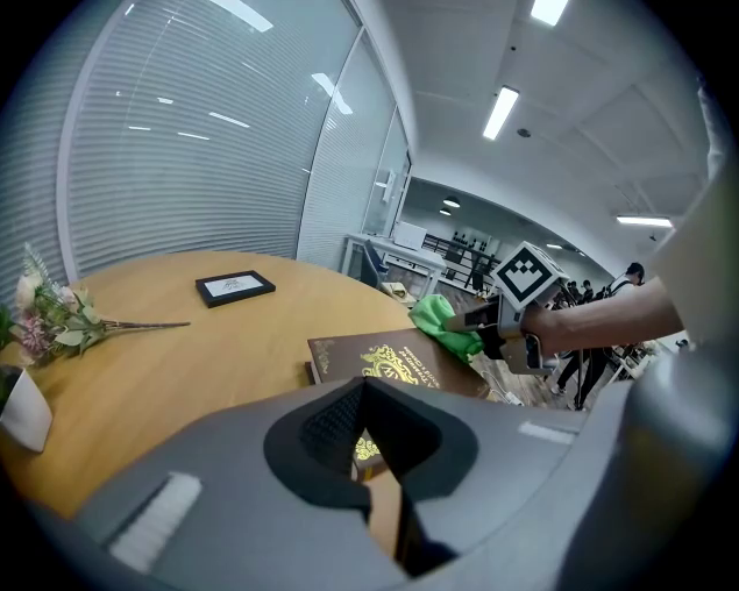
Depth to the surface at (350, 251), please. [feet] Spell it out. six feet
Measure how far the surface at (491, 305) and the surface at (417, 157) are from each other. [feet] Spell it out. fourteen feet
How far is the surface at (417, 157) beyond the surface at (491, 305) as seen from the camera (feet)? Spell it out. nine feet
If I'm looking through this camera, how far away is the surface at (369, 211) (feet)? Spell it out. seven feet
